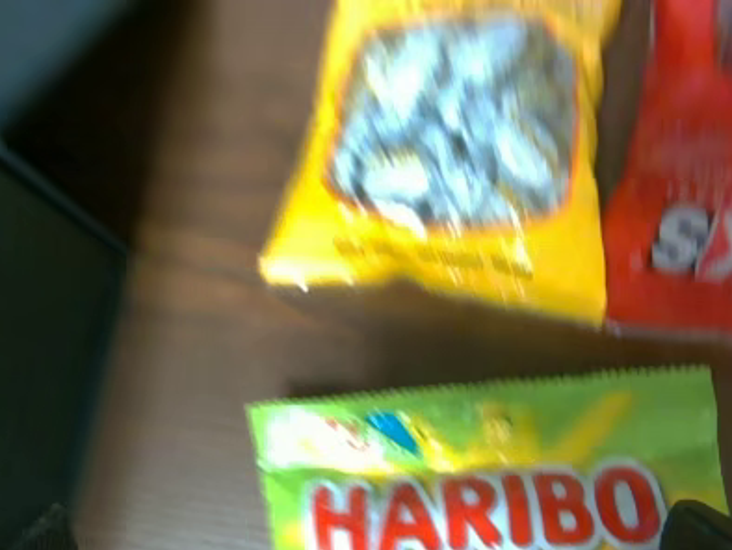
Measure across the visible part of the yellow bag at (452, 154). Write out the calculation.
Physical size ~ 9.3 cm
Opposite edges: (305, 148), (591, 161)
Size in the image = sqrt((591 - 305)**2 + (161 - 148)**2) = 286 px
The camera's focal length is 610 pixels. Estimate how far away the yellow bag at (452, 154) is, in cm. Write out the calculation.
Distance from the camera = focal length * physical size / size in the image = 610 * 9.3 / 286 = 19.8 cm
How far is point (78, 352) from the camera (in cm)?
20.0
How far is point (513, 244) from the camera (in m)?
0.19
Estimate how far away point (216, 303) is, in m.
0.22
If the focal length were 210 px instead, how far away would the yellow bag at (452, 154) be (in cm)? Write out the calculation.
Distance from the camera = focal length * physical size / size in the image = 210 * 9.3 / 286 = 6.8 cm
